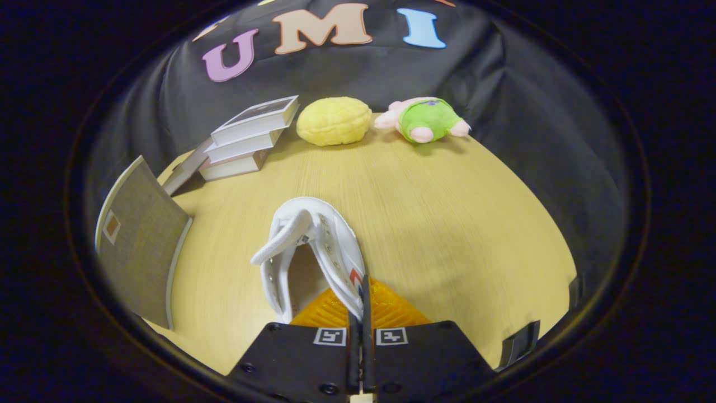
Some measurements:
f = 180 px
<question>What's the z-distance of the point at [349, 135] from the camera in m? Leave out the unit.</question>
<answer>0.351</answer>
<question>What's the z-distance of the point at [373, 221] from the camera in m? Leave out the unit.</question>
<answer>0.229</answer>
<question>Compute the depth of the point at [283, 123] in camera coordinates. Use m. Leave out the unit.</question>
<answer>0.302</answer>
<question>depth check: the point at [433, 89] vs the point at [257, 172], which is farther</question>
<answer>point at [433, 89]</answer>
